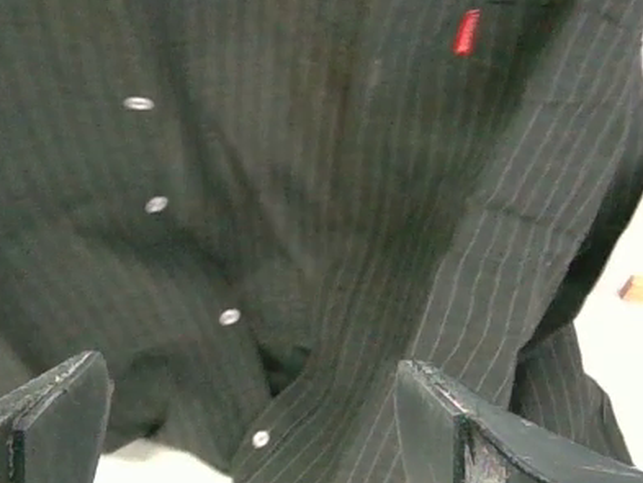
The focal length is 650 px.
Camera distance of the spot at (470, 431)?
Around 9.8 centimetres
At what distance from the camera does the spot at (8, 357) appear?
Around 36.2 centimetres
Please tell me the depth of the spot at (414, 135) as seen from the camera.
Around 40.3 centimetres
camera to the spot at (100, 136) distance pls
Around 35.2 centimetres
